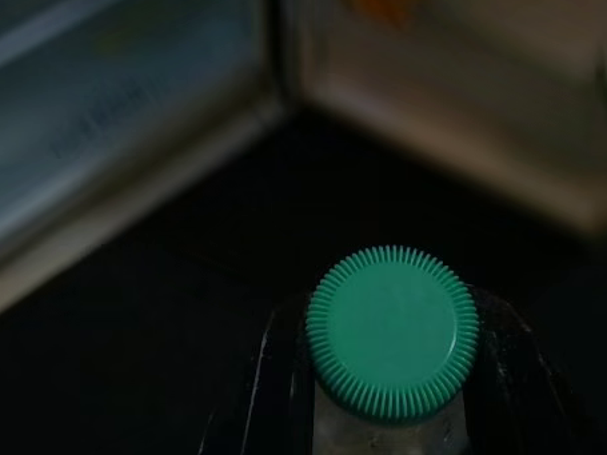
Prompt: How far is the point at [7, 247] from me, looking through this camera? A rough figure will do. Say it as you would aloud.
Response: Sixty-nine centimetres

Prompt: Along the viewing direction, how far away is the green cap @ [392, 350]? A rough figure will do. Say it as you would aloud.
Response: Eight centimetres

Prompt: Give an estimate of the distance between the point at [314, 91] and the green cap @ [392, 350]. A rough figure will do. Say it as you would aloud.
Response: Sixty-seven centimetres

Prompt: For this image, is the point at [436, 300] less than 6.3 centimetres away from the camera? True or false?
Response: False

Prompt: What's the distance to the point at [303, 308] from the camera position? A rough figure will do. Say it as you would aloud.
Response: Nine centimetres

